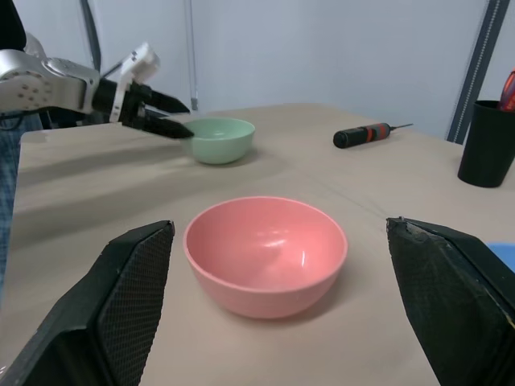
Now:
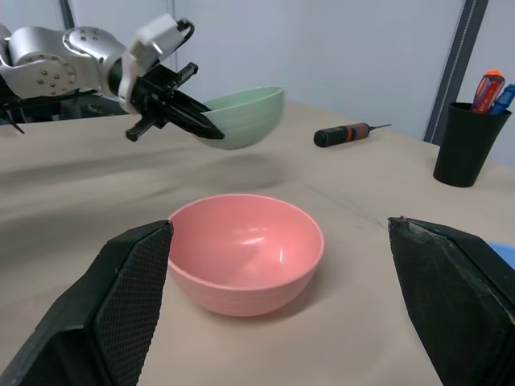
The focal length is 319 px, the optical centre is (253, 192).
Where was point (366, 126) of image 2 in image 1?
[387, 126]
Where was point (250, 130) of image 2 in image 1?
moved
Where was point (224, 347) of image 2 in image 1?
[247, 349]
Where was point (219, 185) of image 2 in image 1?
[239, 187]
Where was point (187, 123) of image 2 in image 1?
moved
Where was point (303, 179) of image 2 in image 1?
[324, 181]
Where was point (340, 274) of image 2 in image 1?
[363, 277]
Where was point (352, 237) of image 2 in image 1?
[374, 240]
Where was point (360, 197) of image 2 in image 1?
[381, 199]
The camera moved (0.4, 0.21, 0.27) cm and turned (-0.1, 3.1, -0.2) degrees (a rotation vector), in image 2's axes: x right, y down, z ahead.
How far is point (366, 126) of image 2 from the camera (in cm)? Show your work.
Match in image 1: (387, 126)
Lens distortion: small
With the camera's turn undone = (387, 126) rotated by (0.1, -3.1, 0.2) degrees = (367, 127)
Shift in x = 367 - 366 = 1 px, too small to triangulate
Depth by eye: about 65.8 cm
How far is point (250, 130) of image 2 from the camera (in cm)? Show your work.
Match in image 1: it moved, so can't triangulate
Depth by eye: about 38.2 cm
